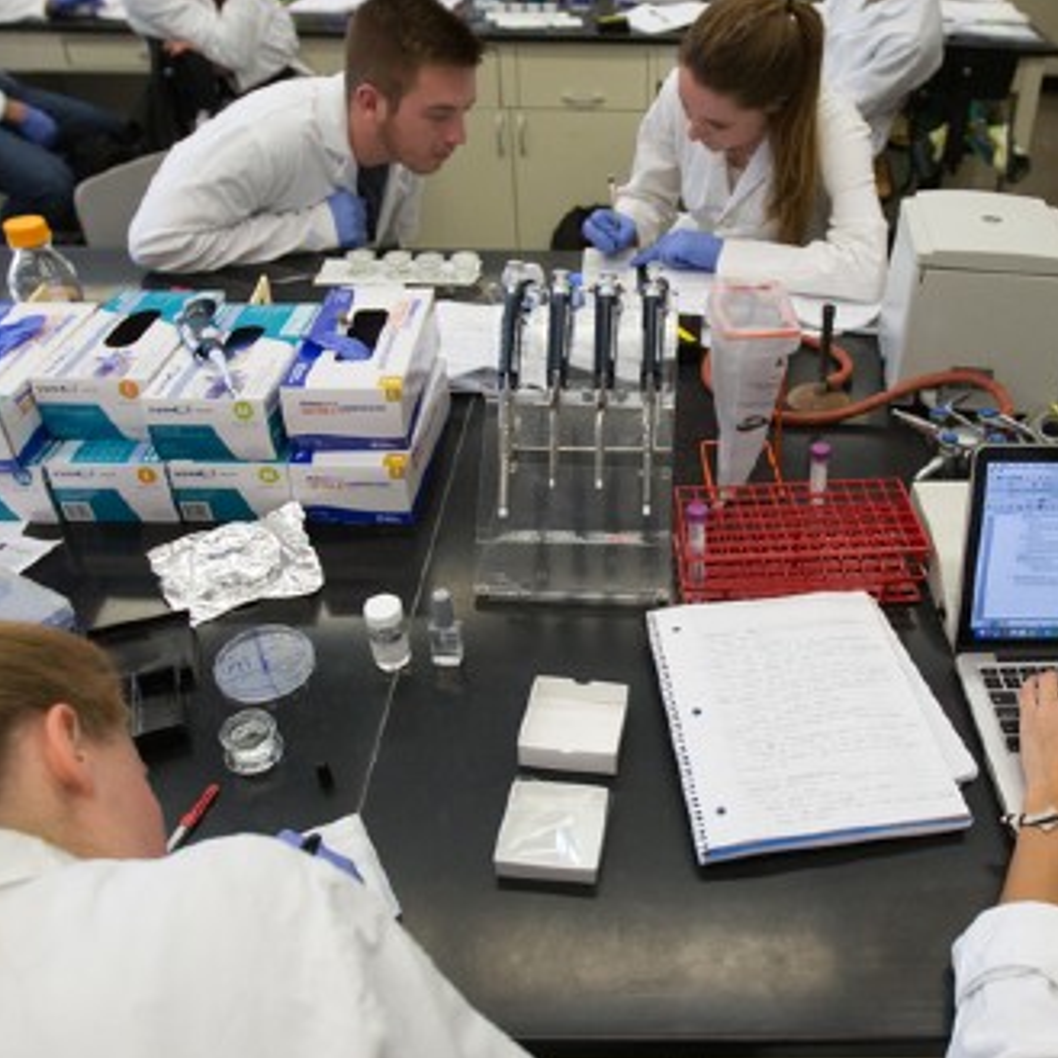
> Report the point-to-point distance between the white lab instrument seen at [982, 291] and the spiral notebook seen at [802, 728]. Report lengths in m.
0.6 m.
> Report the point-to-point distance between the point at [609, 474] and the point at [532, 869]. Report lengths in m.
0.5 m.
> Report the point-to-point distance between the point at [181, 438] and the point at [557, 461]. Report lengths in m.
0.4 m.
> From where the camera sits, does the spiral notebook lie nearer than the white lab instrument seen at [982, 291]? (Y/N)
Y.
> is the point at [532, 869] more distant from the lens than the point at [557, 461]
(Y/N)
N.
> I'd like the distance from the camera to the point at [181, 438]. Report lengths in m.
1.2 m.
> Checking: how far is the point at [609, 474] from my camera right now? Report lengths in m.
1.3 m.
